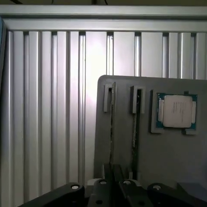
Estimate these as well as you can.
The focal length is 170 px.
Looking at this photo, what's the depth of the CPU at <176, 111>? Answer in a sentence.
The distance from the camera to the CPU at <176, 111> is 22.6 centimeters.
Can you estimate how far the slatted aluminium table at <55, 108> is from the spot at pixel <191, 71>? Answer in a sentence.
Measured point to point, the spot at pixel <191, 71> and the slatted aluminium table at <55, 108> are 20.1 centimeters apart.
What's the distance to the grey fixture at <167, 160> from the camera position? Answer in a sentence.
The range from the camera to the grey fixture at <167, 160> is 24.0 centimeters.
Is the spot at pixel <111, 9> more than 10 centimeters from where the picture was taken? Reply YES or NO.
YES
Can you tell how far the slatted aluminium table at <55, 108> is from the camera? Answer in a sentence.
The distance between the lens and the slatted aluminium table at <55, 108> is 24.1 centimeters.
